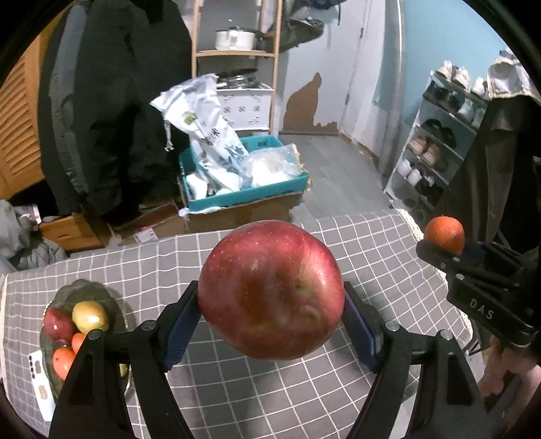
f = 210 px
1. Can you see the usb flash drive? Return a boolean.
False
